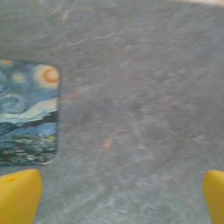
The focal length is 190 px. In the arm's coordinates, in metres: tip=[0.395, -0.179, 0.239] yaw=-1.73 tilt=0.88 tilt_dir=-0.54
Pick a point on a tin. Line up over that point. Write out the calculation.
Tin: at (10, 112)
Going straight down, the gripper lands at: (63, 178)
Offset right in the picture: about -0.075 m
Offset up in the picture: about 0.072 m
Picture right, in the arm's axes = (cos(yaw), sin(yaw)) = (cos(-1.73), sin(-1.73)) = (-0.159, -0.987)
Picture up, in the arm's axes = (-sin(yaw), cos(yaw)) = (0.987, -0.159)
Move = offset right * picture right + offset up * picture up = -0.075 * (-0.159, -0.987) + 0.072 * (0.987, -0.159) = (0.083, 0.063) m
Target = tip + move = (0.395, -0.179) + (0.083, 0.063) = (0.478, -0.116) m
Distance to move = sqrt(0.083^2 + 0.063^2) = 0.104 m
Lined up already (within 0.02 m)? 0.104 >= 0.02, so no
